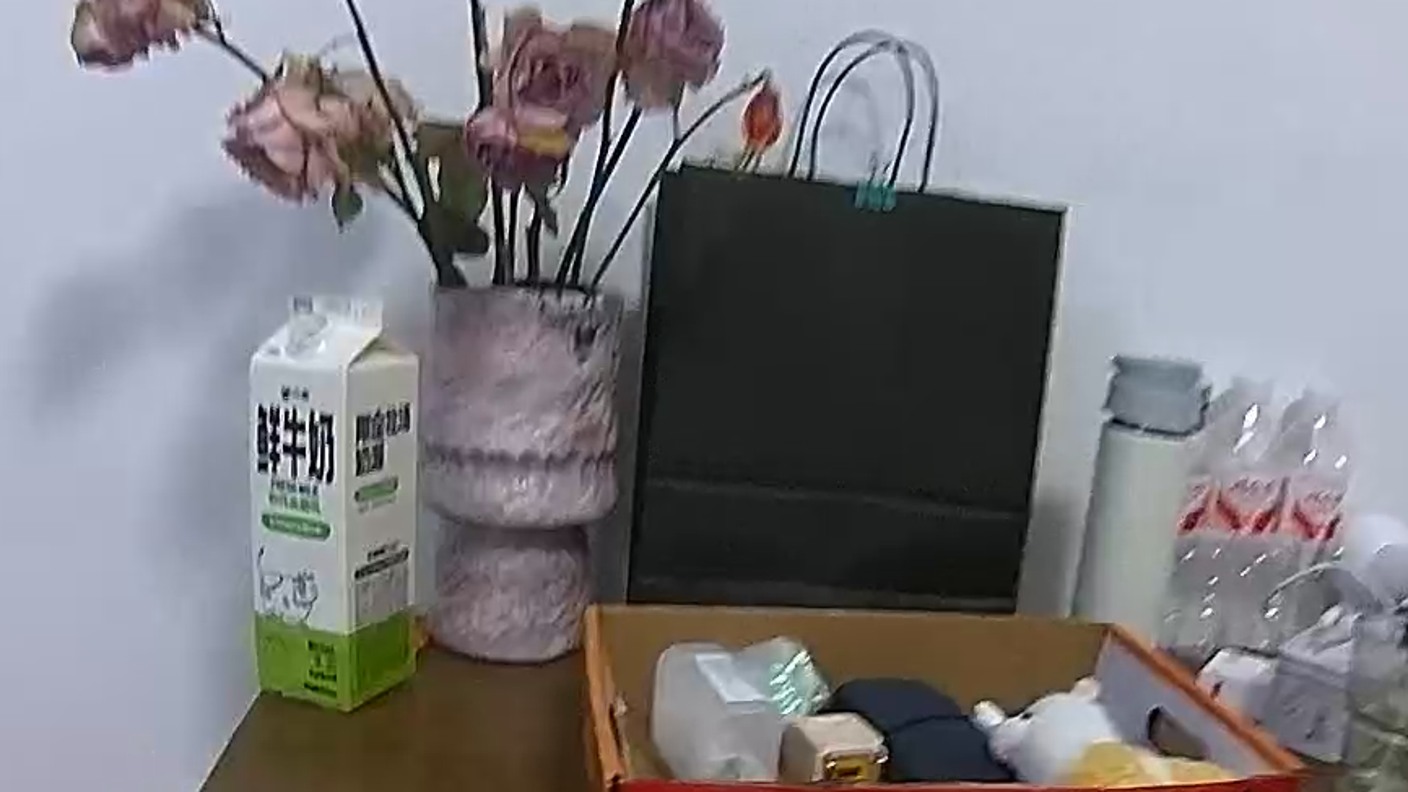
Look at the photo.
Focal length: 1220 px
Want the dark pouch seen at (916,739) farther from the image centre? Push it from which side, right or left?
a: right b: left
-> b
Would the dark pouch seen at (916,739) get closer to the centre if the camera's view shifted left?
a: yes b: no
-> b
